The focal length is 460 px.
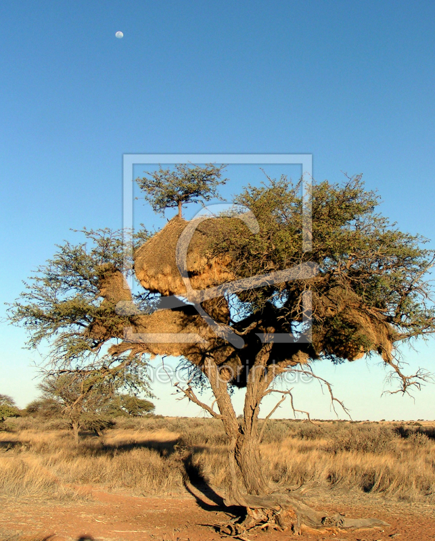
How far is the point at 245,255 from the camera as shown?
8.60 metres

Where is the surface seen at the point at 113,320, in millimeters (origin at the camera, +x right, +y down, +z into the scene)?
(-2254, 1076, 9852)

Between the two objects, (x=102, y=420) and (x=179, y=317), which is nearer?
(x=179, y=317)

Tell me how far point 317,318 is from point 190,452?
9.45 metres

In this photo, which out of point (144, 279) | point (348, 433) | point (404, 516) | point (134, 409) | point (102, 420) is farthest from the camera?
point (134, 409)

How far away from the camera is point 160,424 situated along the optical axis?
35.6 metres

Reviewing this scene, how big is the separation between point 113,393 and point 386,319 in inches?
237

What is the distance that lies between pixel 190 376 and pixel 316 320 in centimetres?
363

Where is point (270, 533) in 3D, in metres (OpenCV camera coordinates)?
(0.84, 4.17, 7.21)

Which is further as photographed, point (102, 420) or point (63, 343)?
point (102, 420)

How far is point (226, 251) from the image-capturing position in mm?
9039

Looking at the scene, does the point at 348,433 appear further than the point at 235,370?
Yes

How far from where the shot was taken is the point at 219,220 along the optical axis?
10312 millimetres

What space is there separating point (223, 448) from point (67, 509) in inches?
389

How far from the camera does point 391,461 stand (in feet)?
43.6

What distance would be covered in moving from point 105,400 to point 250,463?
12.0ft

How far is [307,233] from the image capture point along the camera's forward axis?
27.8 ft

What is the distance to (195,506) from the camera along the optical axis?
960cm

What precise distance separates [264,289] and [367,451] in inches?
402

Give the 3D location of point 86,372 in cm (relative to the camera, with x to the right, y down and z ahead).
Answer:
(-273, 214, 952)

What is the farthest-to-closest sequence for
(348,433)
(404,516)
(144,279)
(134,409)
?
1. (134,409)
2. (348,433)
3. (144,279)
4. (404,516)

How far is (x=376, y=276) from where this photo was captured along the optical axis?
8.52m

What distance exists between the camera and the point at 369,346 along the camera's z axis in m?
8.99
